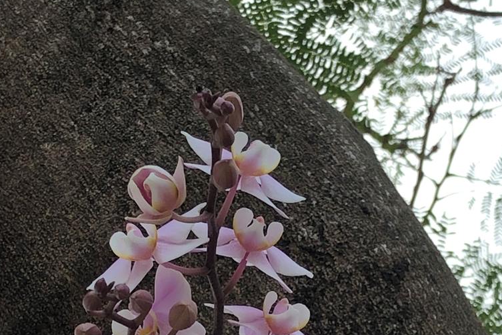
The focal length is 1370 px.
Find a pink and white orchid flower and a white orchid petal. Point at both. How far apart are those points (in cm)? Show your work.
Pink and white orchid flower: pixel (249, 168), depth ≈ 57.6 cm
White orchid petal: pixel (176, 250), depth ≈ 56.9 cm
Difference across the image ≈ 4.7 cm
Depth difference = 57.6 - 56.9 = 0.7 cm
Straight-line distance = sqrt(difference across the image^2 + depth difference^2) = sqrt(4.7^2 + 0.7^2) = 4.8 cm
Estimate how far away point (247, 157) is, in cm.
57.5
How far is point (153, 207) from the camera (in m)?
0.557
